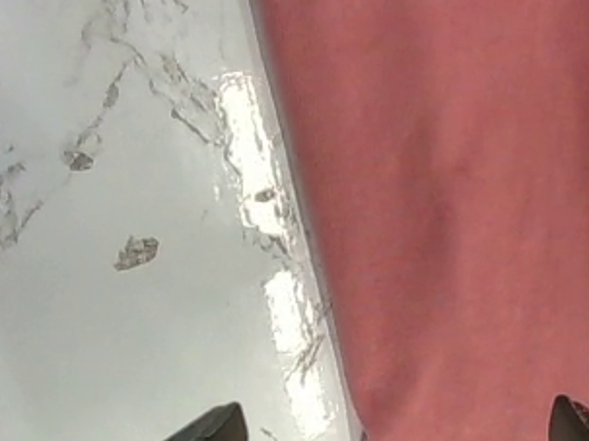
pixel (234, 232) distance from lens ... 19.7 cm.
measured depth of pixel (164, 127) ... 18.7 cm.
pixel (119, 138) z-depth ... 18.4 cm.
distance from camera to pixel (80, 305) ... 18.7 cm.
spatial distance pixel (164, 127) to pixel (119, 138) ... 1.0 cm.
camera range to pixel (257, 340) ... 20.3 cm.
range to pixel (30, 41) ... 17.5 cm.
